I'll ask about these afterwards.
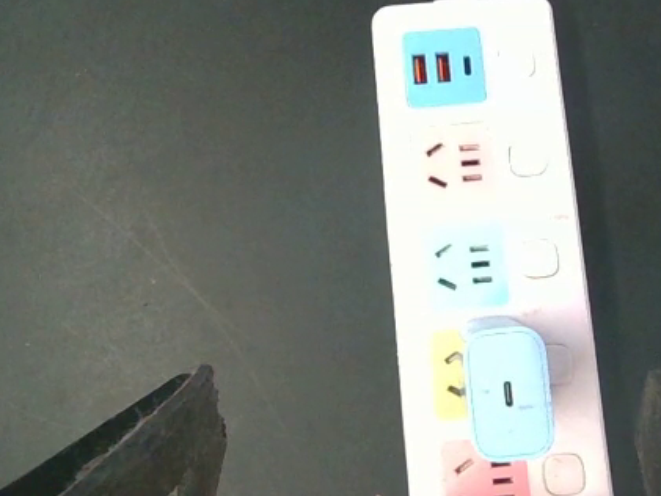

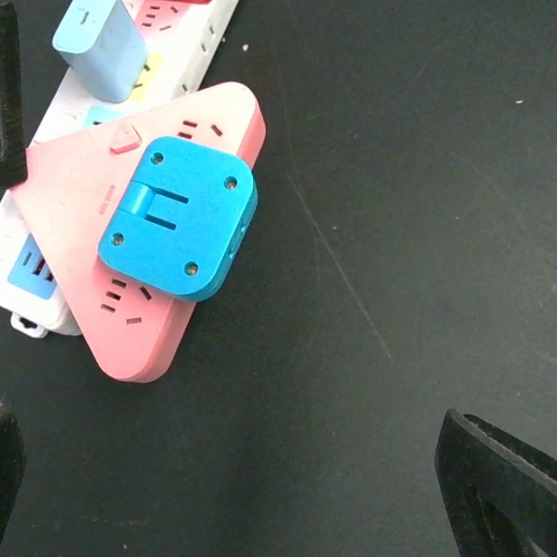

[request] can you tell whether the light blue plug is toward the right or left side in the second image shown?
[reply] left
